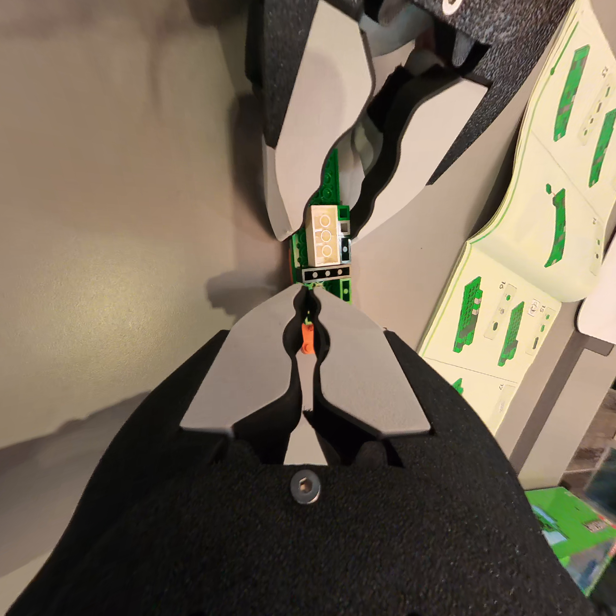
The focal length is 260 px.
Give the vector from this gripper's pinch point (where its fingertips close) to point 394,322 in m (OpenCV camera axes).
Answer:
(0.069, 0.021, 0.062)

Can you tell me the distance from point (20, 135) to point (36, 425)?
0.134 metres

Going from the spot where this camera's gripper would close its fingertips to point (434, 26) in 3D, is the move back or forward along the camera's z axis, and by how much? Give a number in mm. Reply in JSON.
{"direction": "back", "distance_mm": 55}

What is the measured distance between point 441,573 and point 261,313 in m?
0.085

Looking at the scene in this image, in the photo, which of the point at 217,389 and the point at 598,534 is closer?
the point at 217,389

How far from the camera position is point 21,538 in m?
0.143

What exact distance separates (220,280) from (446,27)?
5.41 inches

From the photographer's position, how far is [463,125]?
106mm

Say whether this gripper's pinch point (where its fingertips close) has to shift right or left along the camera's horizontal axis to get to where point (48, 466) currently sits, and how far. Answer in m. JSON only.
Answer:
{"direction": "left", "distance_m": 0.140}

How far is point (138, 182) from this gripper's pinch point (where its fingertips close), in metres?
0.097

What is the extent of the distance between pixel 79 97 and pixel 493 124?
0.252 meters

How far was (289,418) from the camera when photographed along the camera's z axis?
0.235ft

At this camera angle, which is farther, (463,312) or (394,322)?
(463,312)

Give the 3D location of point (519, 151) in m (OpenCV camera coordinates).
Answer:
(0.159, -0.118, 0.194)

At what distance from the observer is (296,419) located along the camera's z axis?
7.9 cm

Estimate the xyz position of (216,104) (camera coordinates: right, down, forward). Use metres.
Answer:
(-0.045, -0.099, 0.126)

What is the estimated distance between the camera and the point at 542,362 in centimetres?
30.8

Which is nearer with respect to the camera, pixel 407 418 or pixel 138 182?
pixel 407 418

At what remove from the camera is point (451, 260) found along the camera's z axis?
212 mm

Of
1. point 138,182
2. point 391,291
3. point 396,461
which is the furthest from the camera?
point 391,291

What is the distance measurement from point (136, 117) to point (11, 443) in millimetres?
170

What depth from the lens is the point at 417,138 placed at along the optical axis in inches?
4.19

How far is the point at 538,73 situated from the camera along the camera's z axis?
0.195 metres

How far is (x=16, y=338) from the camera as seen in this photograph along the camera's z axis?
0.120 metres

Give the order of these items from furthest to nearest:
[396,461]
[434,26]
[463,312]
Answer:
[463,312] > [434,26] > [396,461]

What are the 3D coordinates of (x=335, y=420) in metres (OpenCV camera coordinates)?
(0.007, 0.030, 0.068)

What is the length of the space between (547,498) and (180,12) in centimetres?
63.7
